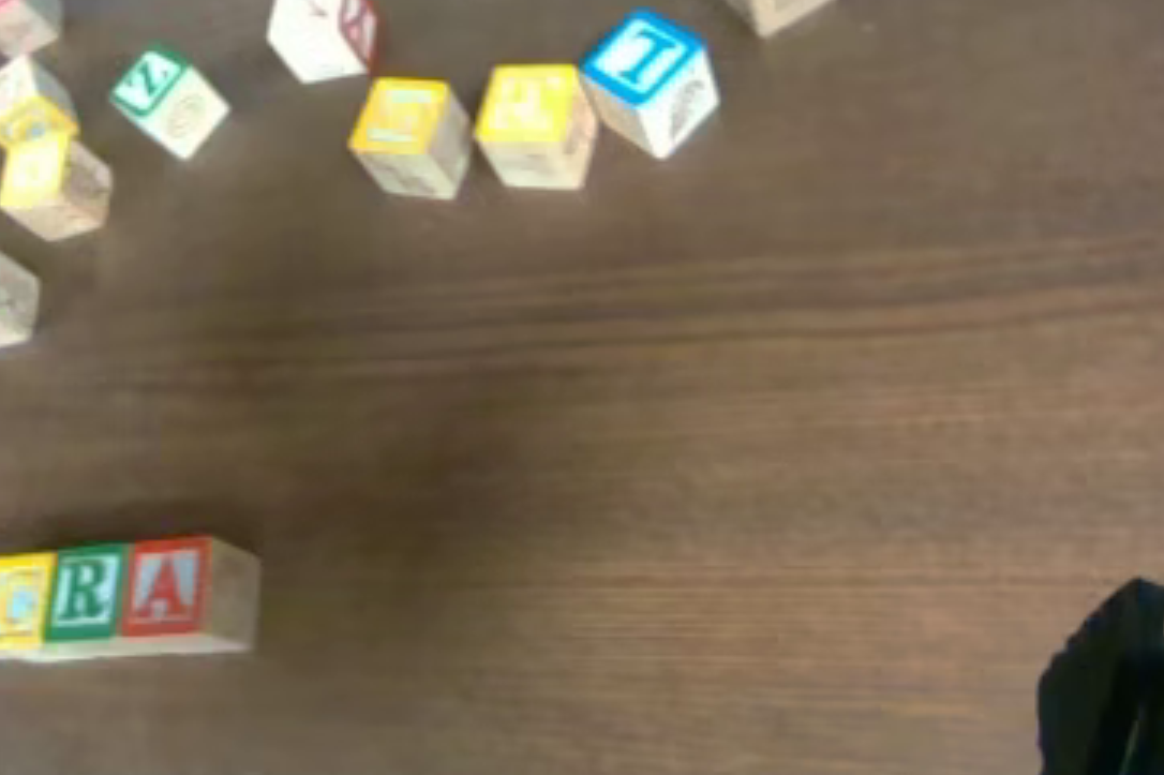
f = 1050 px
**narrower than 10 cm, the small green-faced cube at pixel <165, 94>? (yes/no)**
Yes

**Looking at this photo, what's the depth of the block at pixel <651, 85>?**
33.7 cm

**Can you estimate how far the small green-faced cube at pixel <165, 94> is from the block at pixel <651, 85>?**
20.4 cm

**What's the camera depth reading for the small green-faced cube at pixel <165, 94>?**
42.8 cm

